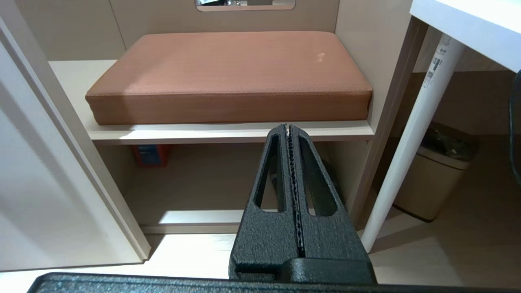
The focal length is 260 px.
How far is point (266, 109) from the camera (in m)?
0.635
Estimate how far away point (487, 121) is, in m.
1.263
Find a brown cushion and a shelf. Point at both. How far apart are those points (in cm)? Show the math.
Brown cushion: at (232, 73), depth ≈ 66.9 cm
Shelf: at (228, 132), depth ≈ 63.4 cm
Difference across the image ≈ 15.3 cm
Depth difference = 66.9 - 63.4 = 3.5 cm
Straight-line distance = √(difference across the image² + depth difference²) = √(15.3² + 3.5²) = 15.7 cm
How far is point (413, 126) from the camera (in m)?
0.512
